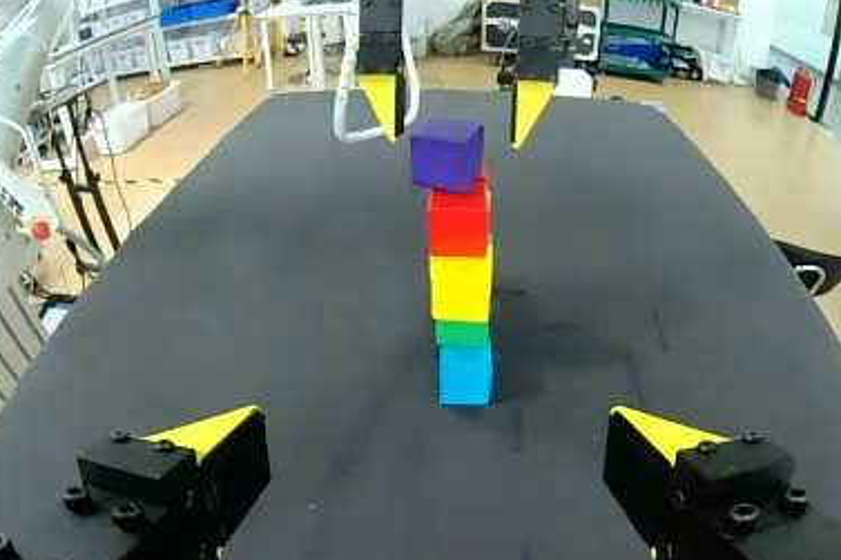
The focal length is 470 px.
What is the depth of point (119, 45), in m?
3.86
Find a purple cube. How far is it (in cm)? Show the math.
Pixel: (447, 148)
Edge pixels: (447, 119), (447, 190)
Apparent size = 190 − 119 = 71 px
Real size ≈ 3.7 cm
Depth = focal length × real size / apparent size = 470 × 3.7 / 71 = 24.5 cm
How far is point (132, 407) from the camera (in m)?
0.25
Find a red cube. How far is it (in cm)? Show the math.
Pixel: (456, 215)
Edge pixels: (429, 213), (489, 213)
Apparent size = 489 − 429 = 60 px
Real size ≈ 3.0 cm
Depth = focal length × real size / apparent size = 470 × 3.0 / 60 = 23.5 cm
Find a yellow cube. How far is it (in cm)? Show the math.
Pixel: (462, 282)
Edge pixels: (460, 257), (460, 320)
Apparent size = 320 − 257 = 63 px
Real size ≈ 3.4 cm
Depth = focal length × real size / apparent size = 470 × 3.4 / 63 = 25.4 cm
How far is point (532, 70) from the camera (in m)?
0.23
